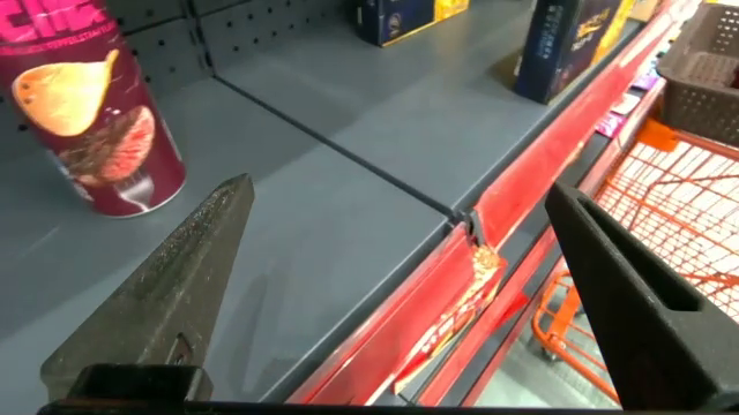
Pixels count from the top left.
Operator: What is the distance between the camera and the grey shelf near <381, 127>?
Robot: 0.310 metres
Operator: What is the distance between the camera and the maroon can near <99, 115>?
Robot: 0.204 metres
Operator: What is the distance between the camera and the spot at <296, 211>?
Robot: 0.249 metres
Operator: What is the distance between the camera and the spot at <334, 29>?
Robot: 0.435 metres
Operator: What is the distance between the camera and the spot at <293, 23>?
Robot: 0.421 metres
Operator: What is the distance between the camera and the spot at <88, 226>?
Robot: 0.243 metres
